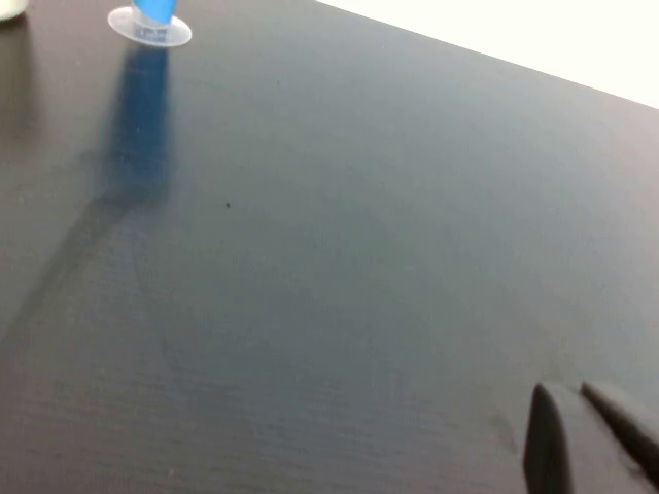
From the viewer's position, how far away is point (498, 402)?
0.28 m

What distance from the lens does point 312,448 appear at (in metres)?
0.23

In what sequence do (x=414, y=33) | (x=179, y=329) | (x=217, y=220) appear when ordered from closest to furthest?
(x=179, y=329)
(x=217, y=220)
(x=414, y=33)

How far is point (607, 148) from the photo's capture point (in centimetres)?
54.9

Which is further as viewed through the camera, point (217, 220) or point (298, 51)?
point (298, 51)

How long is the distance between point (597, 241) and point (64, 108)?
0.34 metres

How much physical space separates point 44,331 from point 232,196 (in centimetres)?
12.7

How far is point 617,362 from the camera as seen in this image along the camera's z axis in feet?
1.07

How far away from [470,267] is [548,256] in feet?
0.22

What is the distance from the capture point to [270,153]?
0.37 metres

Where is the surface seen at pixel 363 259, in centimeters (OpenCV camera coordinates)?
(2.2, 0.3, 32.2)

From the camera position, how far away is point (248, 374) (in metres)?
0.24

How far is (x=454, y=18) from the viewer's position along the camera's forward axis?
0.62m

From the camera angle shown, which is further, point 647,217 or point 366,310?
point 647,217

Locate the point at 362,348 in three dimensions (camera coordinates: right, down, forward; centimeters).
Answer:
(1.8, 4.2, 27.5)

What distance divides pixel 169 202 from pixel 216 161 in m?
0.05

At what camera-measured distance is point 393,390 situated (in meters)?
0.26

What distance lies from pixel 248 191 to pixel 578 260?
21.1 cm

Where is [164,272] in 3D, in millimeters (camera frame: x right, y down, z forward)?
(-68, 8, 270)

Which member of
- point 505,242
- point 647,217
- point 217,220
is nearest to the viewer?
point 217,220

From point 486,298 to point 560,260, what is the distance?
0.08 meters

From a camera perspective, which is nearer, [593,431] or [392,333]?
[593,431]

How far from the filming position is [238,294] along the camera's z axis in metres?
0.27
